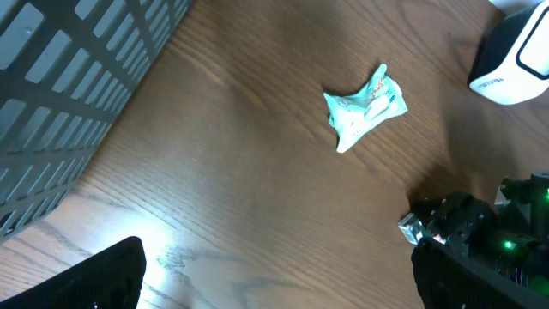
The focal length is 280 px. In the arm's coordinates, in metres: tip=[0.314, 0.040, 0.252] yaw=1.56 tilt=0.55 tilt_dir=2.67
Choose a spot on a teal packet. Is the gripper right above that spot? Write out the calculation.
Teal packet: at (358, 111)
Where the gripper would land: (219, 188)
Offset right in the image ≈ 0.173 m
Offset up in the image ≈ 0.100 m
Image right, in the arm's axes = (cos(yaw), sin(yaw)) = (cos(1.56), sin(1.56)) = (0.011, 1.000)
Image up, in the arm's axes = (-sin(yaw), cos(yaw)) = (-1.000, 0.011)
Move = offset right · image right + offset up · image up = 0.173 · (0.011, 1.000) + 0.100 · (-1.000, 0.011) = (-0.098, 0.174) m
Goal = tip + move = (0.314, 0.040) + (-0.098, 0.174) = (0.216, 0.214) m
Distance to move = √((-0.098)² + 0.174²) = 0.200 m
Lined up (within 0.02 m)? 0.200 ≥ 0.02, so no
